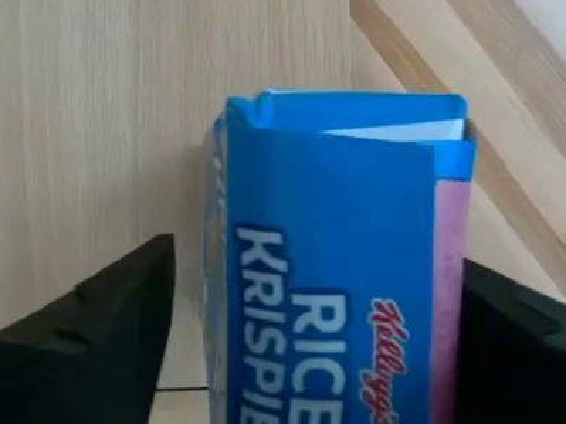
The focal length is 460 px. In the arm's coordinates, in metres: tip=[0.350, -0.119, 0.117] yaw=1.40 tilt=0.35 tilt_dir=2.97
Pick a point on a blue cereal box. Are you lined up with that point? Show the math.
Blue cereal box: pixel (342, 166)
Where the gripper would land: (286, 247)
Error right in the image ~ 0.003 m
Error up in the image ~ 0.019 m
Image right, in the arm's axes = (cos(yaw), sin(yaw)) = (cos(1.40), sin(1.40)) = (0.170, 0.985)
Image up, in the arm's axes = (-sin(yaw), cos(yaw)) = (-0.985, 0.170)
Move = error right * image right + error up * image up = 0.003 * (0.170, 0.985) + 0.019 * (-0.985, 0.170) = (-0.018, 0.006) m
New position = tip + move = (0.350, -0.119) + (-0.018, 0.006) = (0.332, -0.113) m
Distance to move = sqrt((-0.018)**2 + 0.006**2) = 0.019 m
Lined up (within 0.02 m)? 0.019 < 0.02, so yes
